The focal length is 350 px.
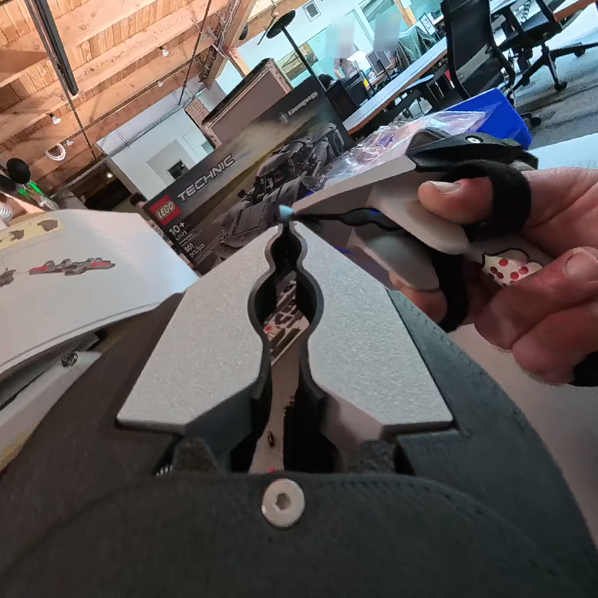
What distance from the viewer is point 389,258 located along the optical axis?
17.5 cm

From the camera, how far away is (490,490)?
59 mm

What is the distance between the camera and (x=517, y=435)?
0.066 metres

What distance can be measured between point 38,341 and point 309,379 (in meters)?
0.272

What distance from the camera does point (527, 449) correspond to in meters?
0.064

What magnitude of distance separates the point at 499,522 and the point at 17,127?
20.938 ft

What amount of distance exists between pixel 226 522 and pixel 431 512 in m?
0.028

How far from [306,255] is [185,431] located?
63 mm

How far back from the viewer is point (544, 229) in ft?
0.527

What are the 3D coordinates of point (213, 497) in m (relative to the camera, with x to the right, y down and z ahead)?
(-0.012, 0.028, 0.053)

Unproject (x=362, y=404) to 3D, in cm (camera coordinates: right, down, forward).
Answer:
(1.2, 1.9, 6.9)

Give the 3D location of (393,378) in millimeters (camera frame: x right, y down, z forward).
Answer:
(19, 16, 75)

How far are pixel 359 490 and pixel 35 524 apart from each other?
0.155 feet

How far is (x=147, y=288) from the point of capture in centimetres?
33.0

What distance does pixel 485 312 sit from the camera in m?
0.178

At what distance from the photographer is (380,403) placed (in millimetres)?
70

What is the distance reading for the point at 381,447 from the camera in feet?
0.206
